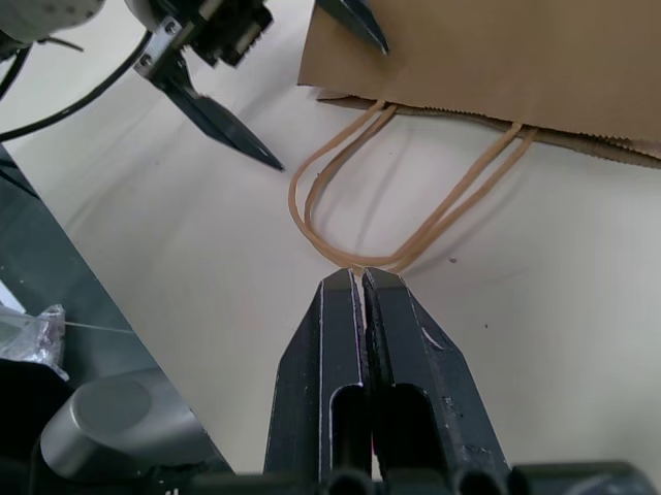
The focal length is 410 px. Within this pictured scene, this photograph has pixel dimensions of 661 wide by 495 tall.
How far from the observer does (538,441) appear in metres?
0.126

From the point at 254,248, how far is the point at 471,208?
0.337 ft

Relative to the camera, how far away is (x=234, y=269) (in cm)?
20.2

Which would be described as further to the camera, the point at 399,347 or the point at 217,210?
the point at 217,210

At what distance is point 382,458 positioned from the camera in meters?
0.064

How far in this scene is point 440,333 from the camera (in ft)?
0.240

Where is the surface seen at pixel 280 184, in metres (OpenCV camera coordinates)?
(-0.024, -0.034, 0.218)

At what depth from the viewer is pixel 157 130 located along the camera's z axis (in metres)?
0.292

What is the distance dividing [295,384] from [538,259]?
121 millimetres

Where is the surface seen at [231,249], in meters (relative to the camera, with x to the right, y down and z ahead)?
(-0.048, 0.001, 0.209)

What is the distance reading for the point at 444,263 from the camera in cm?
16.3

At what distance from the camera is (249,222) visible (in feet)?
0.699

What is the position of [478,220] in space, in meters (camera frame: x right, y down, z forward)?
(0.063, -0.011, 0.167)

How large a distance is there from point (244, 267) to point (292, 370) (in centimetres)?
13.7

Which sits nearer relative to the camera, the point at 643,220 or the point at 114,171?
the point at 643,220

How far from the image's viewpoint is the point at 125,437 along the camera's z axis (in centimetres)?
34.1

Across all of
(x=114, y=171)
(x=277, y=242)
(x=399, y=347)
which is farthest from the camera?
(x=114, y=171)

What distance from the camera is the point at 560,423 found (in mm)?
126

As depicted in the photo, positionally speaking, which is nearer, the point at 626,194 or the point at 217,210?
the point at 626,194

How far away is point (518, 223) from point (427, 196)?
40 mm

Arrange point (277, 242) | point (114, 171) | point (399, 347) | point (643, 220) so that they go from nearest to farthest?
point (399, 347)
point (643, 220)
point (277, 242)
point (114, 171)

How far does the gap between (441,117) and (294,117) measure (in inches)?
3.37

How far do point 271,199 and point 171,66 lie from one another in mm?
84
